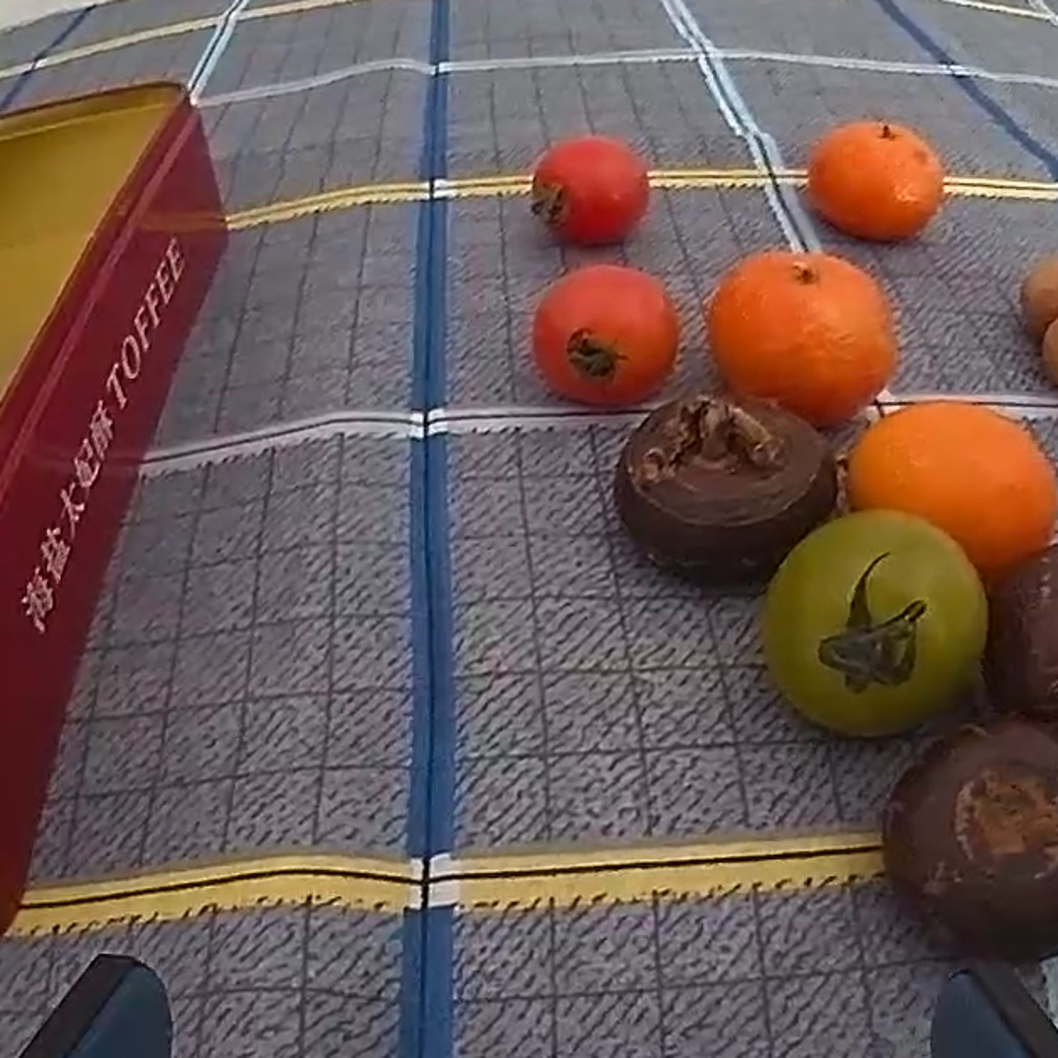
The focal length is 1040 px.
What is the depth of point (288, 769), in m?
0.175
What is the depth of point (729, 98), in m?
0.324
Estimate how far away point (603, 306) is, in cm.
20.6
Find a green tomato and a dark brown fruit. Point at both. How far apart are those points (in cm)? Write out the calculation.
Green tomato: at (877, 608), depth ≈ 15.2 cm
Dark brown fruit: at (998, 835), depth ≈ 14.1 cm
Gap in the image plane ≈ 3.7 cm
Depth gap = 15.2 − 14.1 = 1.1 cm
Total distance = √(gap in the image plane² + depth gap²) = √(3.7² + 1.1²) = 3.9 cm
